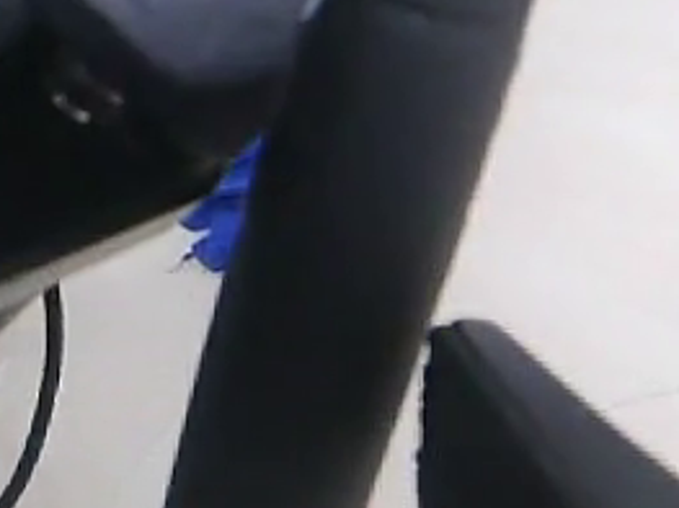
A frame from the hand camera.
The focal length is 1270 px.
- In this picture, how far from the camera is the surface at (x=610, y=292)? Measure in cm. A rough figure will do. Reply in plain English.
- Relative to the camera, the surface at (x=610, y=292) sits at a depth of 51 centimeters.
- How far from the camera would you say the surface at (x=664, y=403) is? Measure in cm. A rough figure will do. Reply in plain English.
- The range from the camera to the surface at (x=664, y=403) is 46 centimeters.
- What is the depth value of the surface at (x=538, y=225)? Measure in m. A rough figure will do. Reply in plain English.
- In this image, the depth of the surface at (x=538, y=225) is roughly 0.57 meters.
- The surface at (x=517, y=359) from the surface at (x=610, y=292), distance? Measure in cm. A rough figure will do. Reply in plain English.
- The distance of the surface at (x=517, y=359) from the surface at (x=610, y=292) is about 41 centimeters.
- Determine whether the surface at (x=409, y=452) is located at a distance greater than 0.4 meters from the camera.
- yes
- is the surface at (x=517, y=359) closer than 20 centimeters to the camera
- yes
